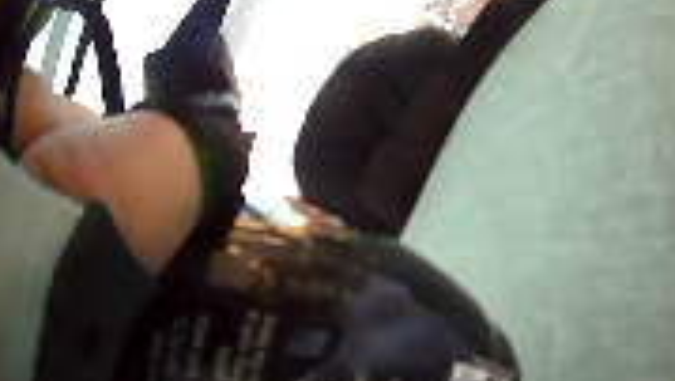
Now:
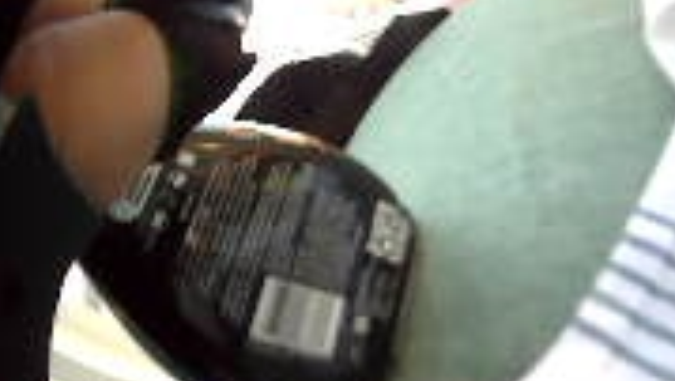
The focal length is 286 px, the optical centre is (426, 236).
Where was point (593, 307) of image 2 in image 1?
out of view
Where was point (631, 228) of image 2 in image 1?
out of view
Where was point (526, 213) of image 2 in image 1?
[666, 272]
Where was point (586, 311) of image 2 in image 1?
out of view
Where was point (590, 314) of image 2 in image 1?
out of view
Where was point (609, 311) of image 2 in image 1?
out of view
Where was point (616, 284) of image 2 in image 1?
out of view
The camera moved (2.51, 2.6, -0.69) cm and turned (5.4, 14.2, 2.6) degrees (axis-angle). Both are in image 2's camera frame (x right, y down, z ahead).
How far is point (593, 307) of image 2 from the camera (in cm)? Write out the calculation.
In image 1: out of view, so can't triangulate
Estimated depth ≈ 6.9 cm
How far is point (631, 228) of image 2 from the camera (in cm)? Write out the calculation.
In image 1: out of view, so can't triangulate
Estimated depth ≈ 6.9 cm
